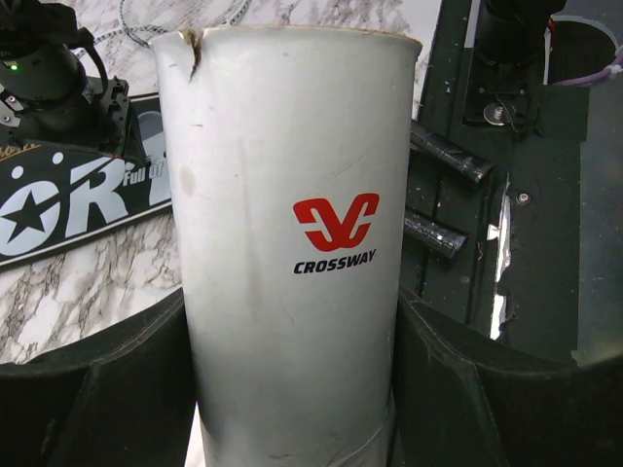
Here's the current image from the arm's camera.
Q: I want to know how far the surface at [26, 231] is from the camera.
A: roughly 0.463 m
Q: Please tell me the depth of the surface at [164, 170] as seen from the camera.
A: roughly 0.444 m
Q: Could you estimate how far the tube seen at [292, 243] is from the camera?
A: roughly 0.081 m
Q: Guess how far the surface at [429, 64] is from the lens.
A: roughly 0.444 m
